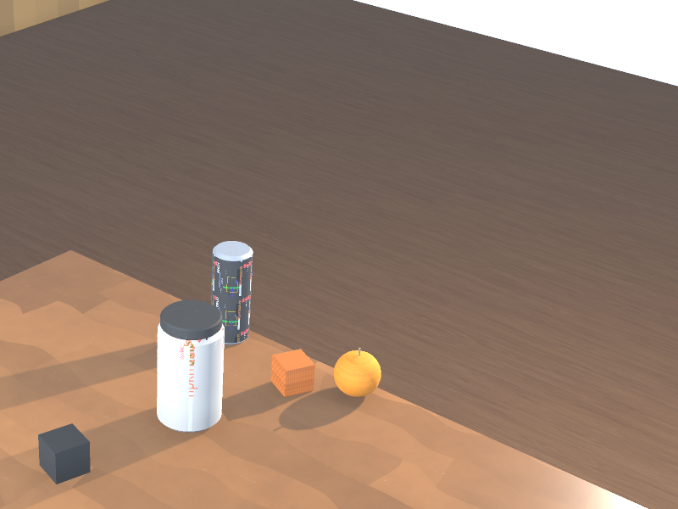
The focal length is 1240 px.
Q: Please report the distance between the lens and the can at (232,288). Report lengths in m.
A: Looks like 1.63 metres.
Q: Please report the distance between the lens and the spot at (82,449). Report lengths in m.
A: Looks like 1.38 metres.
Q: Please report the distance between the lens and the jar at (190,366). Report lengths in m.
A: Looks like 1.44 metres.
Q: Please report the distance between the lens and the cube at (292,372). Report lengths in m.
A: Looks like 1.56 metres.
